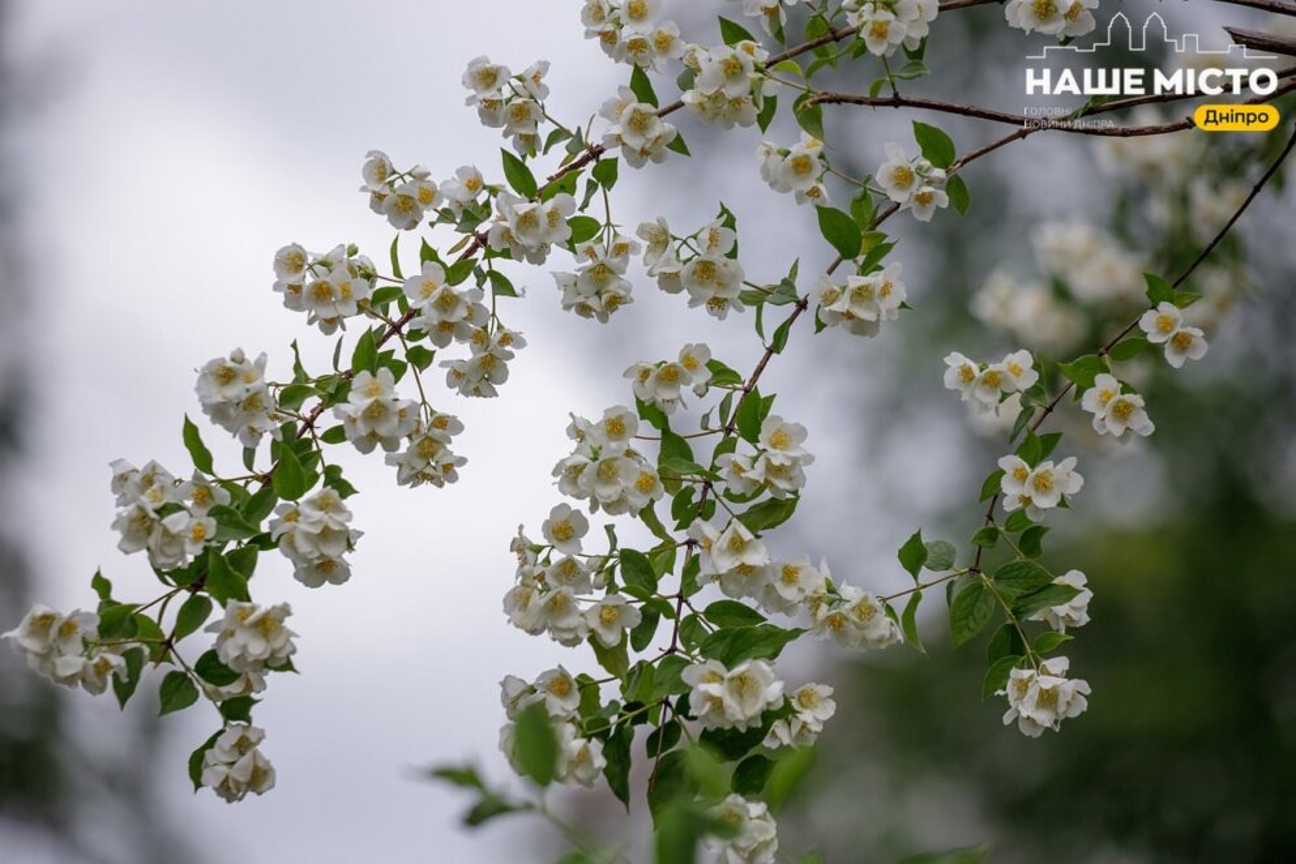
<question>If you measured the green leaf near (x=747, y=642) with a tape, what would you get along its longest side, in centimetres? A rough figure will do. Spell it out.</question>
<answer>six centimetres</answer>
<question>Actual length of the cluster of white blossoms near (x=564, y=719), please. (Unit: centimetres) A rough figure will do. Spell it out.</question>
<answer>seven centimetres</answer>
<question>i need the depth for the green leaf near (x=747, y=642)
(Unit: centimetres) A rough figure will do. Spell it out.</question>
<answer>one hundred centimetres</answer>
